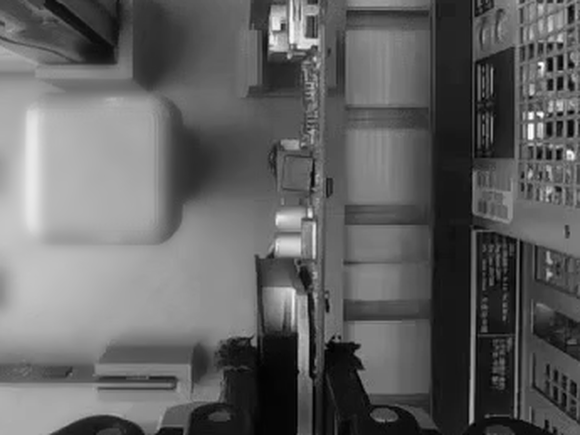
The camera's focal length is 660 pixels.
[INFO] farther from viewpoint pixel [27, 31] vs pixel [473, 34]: pixel [473, 34]
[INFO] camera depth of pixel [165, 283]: 25.8 centimetres
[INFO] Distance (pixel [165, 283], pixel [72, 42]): 10.5 centimetres
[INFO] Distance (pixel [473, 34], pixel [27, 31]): 16.1 centimetres
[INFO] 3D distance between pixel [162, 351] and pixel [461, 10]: 17.2 centimetres
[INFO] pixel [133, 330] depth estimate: 26.0 centimetres
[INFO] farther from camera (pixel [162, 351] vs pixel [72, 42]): pixel [162, 351]
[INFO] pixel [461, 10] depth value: 24.6 centimetres
